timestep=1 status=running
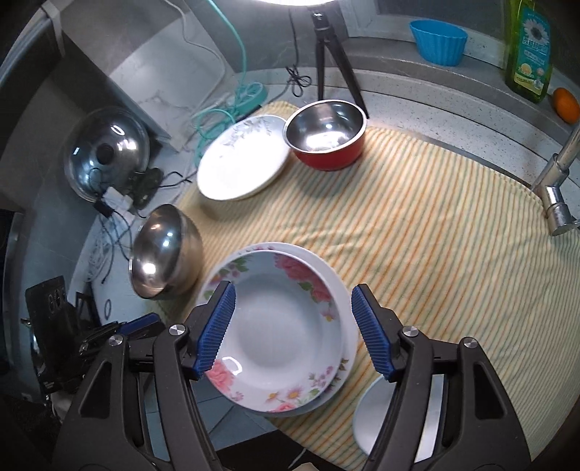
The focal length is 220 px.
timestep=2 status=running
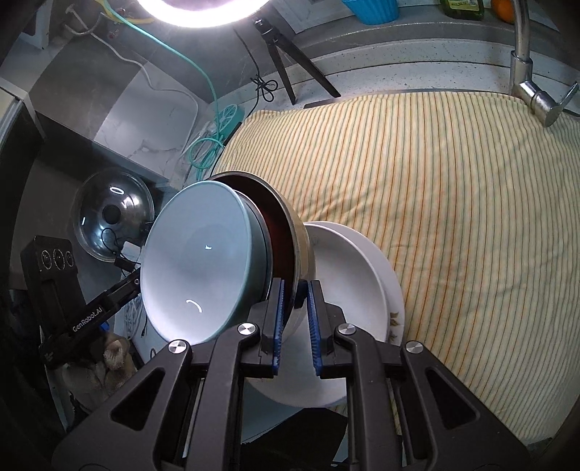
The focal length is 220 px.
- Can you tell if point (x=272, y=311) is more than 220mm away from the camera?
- no
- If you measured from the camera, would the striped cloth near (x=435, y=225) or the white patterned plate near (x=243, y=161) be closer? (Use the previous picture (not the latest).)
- the striped cloth
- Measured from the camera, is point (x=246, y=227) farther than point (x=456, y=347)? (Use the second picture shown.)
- no
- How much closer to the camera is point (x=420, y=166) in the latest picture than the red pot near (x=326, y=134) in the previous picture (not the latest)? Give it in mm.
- 76mm
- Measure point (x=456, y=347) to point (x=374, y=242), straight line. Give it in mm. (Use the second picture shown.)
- 151mm
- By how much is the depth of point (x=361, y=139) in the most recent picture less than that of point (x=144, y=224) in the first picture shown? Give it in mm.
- 42mm
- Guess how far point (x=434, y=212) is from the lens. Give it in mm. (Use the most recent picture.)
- 202mm
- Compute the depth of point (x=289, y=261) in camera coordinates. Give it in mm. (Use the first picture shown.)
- 223mm
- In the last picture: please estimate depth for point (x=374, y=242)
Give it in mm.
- 229mm
